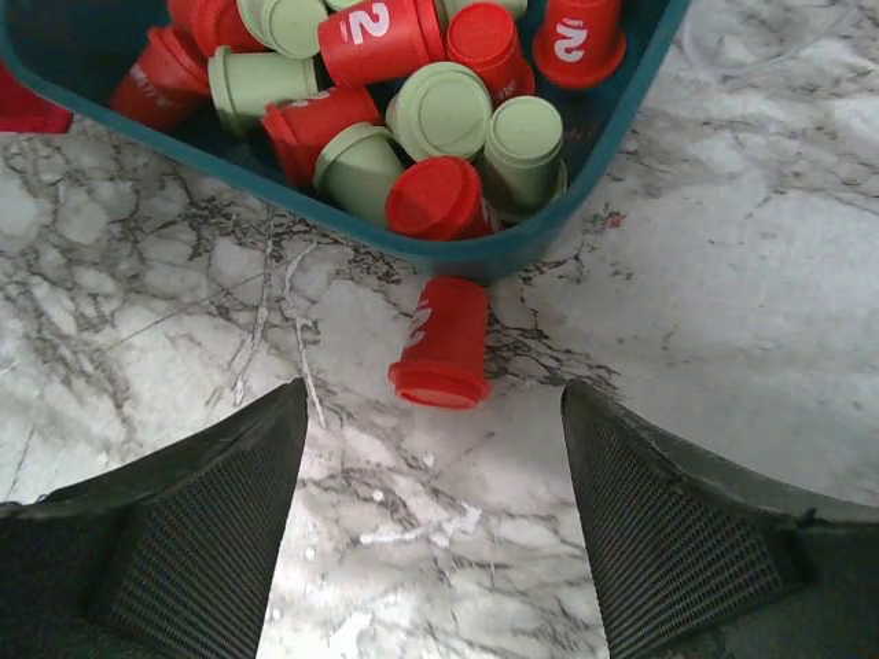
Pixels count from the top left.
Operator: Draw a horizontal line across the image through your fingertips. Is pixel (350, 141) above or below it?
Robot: Pixel (350, 141) appears above the fingertips in the image.
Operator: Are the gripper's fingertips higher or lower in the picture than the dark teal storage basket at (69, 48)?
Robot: The gripper's fingertips are lower in the picture.
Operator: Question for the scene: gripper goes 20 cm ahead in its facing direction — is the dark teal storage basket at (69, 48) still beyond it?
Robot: No
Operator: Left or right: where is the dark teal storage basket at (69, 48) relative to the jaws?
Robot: I'd say left.
